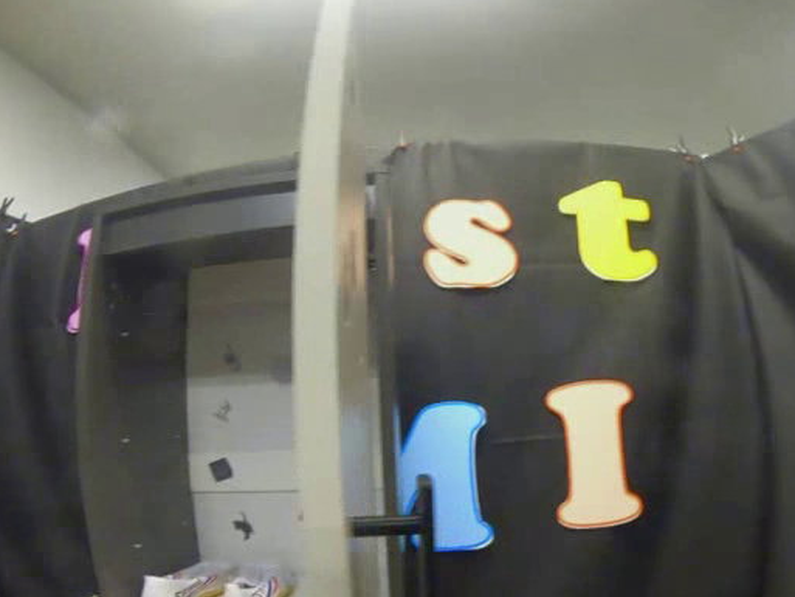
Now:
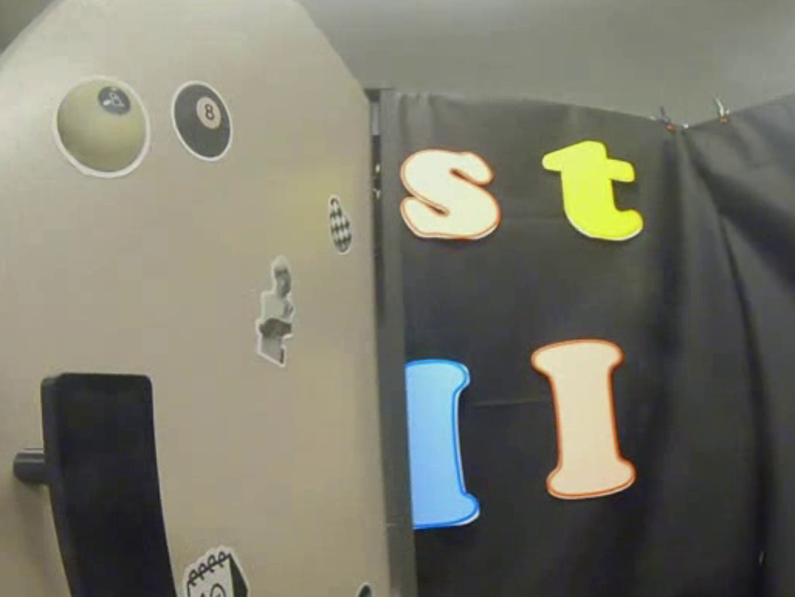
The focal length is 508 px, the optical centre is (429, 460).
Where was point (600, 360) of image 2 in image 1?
[611, 399]
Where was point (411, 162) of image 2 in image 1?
[433, 213]
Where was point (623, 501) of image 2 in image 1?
[632, 532]
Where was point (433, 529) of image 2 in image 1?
[451, 552]
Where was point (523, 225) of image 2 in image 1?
[539, 271]
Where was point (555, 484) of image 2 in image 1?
[565, 514]
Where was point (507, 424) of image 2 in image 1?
[521, 459]
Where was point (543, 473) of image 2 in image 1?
[554, 504]
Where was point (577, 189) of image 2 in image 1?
[592, 232]
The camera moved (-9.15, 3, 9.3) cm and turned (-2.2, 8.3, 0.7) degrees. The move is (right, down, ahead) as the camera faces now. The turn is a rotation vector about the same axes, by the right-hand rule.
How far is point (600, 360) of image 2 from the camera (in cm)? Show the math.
In image 1: (611, 399)
Lens distortion: too large to triangulate
Depth by eye ≈ 82.1 cm
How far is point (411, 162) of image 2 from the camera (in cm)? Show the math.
In image 1: (433, 213)
Lens distortion: too large to triangulate
Depth by eye ≈ 78.7 cm
